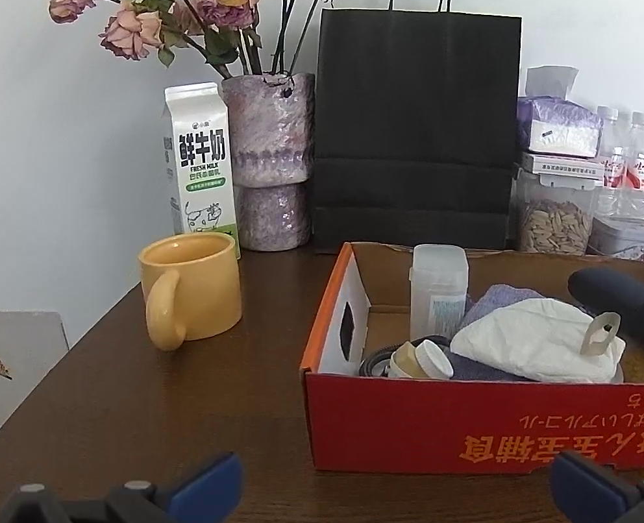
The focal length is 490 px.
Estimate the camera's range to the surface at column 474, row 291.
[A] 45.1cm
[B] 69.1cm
A
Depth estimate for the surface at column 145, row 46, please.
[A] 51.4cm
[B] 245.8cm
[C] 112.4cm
A
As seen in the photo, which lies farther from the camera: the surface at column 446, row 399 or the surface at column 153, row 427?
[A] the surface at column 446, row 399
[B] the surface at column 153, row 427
B
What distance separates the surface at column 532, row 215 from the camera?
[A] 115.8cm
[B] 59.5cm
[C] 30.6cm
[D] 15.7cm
B
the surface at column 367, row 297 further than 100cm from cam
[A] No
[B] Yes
A
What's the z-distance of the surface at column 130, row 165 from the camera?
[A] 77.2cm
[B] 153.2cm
A
